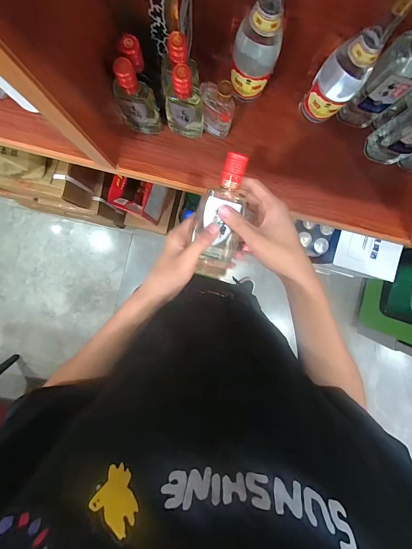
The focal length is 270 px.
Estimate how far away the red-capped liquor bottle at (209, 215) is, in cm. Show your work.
Edge pixels: (230, 152), (216, 278)
True size ≈ 16.6 cm
Size in the image = √((230 - 216)² + (278 - 152)²) = 127 px
Distance from the camera = focal length × true size / size in the image = 270 × 16.6 / 127 = 35.3 cm
